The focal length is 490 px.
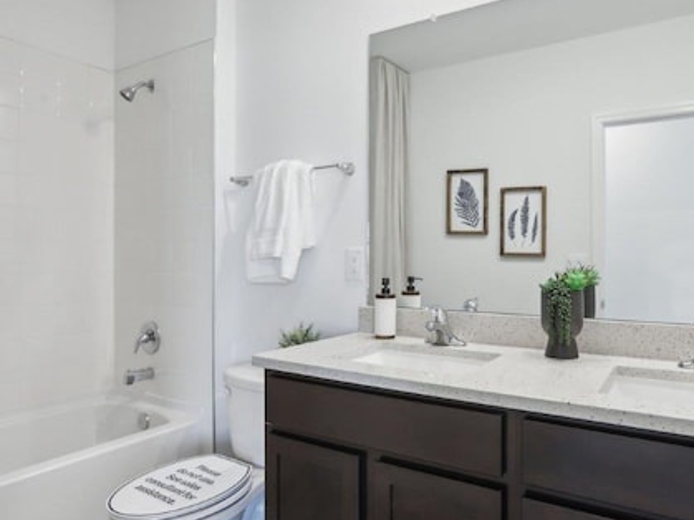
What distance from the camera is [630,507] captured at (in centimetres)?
80

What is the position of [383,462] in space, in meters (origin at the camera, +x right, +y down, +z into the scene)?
(0.09, 0.46, 1.12)

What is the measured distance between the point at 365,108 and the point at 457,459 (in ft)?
4.25

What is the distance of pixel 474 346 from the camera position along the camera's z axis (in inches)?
58.0

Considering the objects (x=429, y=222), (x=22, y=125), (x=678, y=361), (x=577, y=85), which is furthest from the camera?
(x=22, y=125)

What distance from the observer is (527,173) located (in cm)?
145

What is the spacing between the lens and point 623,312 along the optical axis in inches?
50.2

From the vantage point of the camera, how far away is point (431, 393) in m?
1.05

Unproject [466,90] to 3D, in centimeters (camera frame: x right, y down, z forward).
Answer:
(40, -56, 158)

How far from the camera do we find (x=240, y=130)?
2.29 m

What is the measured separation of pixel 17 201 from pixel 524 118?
2.25 meters

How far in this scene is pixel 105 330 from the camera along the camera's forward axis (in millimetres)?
2733

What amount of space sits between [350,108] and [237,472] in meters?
1.37

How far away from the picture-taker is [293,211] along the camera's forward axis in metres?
1.93

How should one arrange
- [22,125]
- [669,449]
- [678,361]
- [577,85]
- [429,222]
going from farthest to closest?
[22,125]
[429,222]
[577,85]
[678,361]
[669,449]

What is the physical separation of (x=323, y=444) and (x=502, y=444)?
47cm

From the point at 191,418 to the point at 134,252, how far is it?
0.91 meters

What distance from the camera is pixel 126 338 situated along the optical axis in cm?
268

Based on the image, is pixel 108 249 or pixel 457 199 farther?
pixel 108 249

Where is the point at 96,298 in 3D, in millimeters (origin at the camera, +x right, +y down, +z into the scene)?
(-1253, 197, 2701)

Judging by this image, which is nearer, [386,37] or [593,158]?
[593,158]

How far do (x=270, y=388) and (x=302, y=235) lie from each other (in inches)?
28.7

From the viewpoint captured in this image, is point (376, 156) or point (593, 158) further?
point (376, 156)
